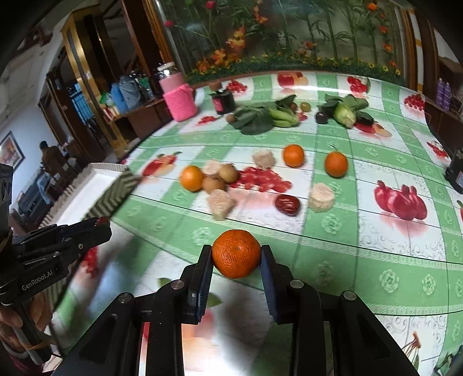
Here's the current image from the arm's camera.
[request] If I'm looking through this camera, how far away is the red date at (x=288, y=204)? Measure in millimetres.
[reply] Measured from the camera, the red date at (x=288, y=204) is 168 mm away.
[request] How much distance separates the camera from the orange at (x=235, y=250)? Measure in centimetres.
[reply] Seen from the camera, the orange at (x=235, y=250) lies at a depth of 10.5 cm.
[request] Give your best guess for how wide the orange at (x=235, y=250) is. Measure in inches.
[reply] A gripper closing on the orange at (x=235, y=250) needs an opening of about 1.2 in.
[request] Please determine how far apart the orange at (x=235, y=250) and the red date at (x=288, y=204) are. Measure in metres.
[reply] The orange at (x=235, y=250) and the red date at (x=288, y=204) sit about 0.086 m from each other.
